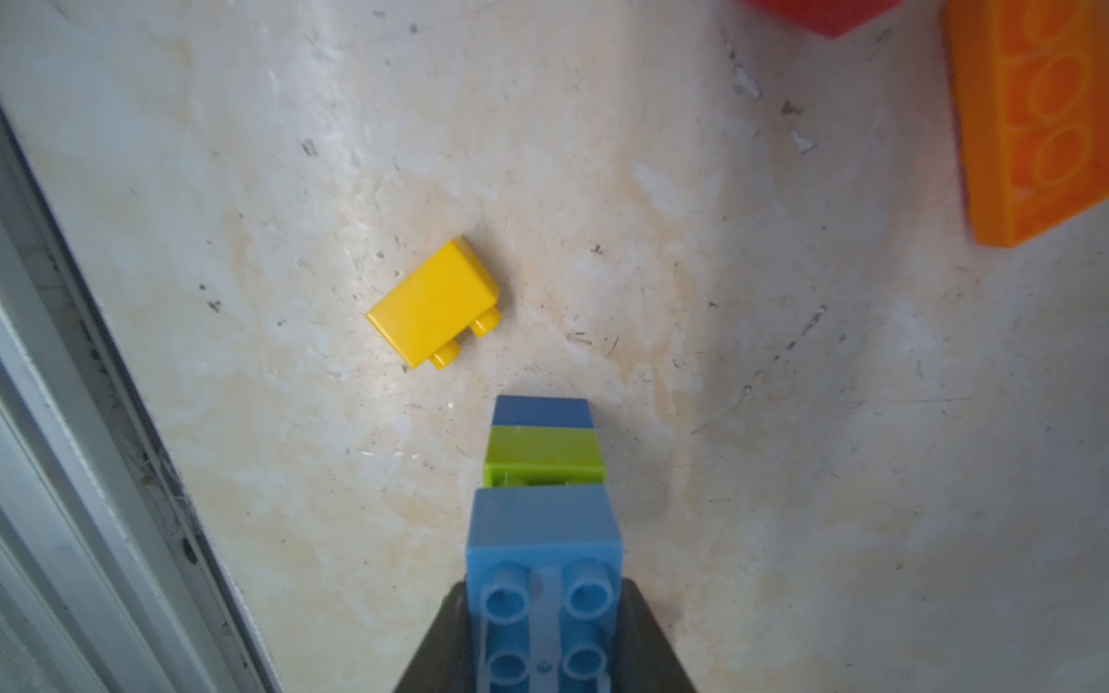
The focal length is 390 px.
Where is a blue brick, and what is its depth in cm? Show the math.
Location: (560, 412)
Opposite edges: (494, 410), (590, 413)
Size in pixels = √((590 − 494)² + (413 − 410)²) = 96 px
Physical size ≈ 3.0 cm
Depth = focal length × physical size / size in pixels = 390 × 3.0 / 96 = 12.2 cm
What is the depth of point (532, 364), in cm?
12.8
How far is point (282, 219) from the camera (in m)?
0.111
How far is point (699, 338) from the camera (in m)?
0.126
